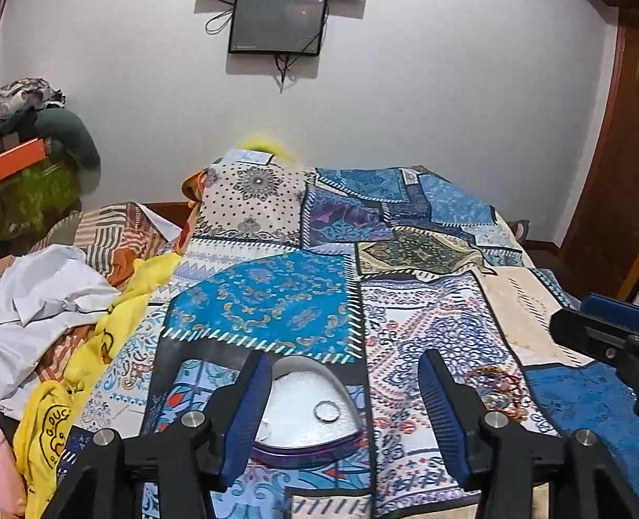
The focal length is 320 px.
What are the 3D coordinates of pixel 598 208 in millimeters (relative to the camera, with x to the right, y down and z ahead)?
(1762, -358, 1459)

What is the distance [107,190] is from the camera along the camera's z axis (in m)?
1.422

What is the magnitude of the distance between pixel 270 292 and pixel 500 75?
5.635 ft

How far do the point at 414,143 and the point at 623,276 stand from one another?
1.419m

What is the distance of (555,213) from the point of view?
183.5 centimetres

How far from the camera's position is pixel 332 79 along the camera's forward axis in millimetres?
1317

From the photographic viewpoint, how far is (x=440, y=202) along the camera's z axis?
2.668 ft

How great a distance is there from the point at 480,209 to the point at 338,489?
81.3 cm

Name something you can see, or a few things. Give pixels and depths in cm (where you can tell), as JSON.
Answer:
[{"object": "tray", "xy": [340, 448], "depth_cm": 21.7}, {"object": "ring", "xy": [325, 411]}, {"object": "bed", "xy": [525, 264]}, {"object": "yellow cloth", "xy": [49, 424]}]

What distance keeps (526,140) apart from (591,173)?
0.603 meters

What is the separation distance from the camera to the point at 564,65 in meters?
1.254

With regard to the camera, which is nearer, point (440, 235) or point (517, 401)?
point (517, 401)

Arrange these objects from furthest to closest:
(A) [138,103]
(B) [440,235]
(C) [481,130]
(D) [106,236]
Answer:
(C) [481,130]
(A) [138,103]
(D) [106,236]
(B) [440,235]

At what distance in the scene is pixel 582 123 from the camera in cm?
145.8

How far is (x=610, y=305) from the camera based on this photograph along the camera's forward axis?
0.123 meters

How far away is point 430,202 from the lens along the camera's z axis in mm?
810

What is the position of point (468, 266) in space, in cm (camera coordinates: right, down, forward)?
(22.5, 0.9, 45.2)

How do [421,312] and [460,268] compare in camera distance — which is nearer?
[421,312]
